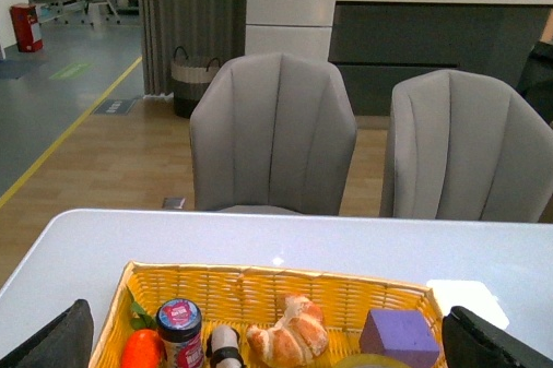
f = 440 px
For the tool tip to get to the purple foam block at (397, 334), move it 7 inches to the right, 10 inches down and 11 inches forward.
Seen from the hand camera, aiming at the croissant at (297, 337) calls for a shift down.
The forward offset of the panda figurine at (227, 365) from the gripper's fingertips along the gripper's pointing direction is 10 inches.
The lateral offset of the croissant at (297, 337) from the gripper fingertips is 3 inches to the right.
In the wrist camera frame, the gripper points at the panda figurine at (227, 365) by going down.
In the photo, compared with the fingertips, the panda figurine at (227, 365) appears lower.
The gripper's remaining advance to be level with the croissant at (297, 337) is 11 inches.
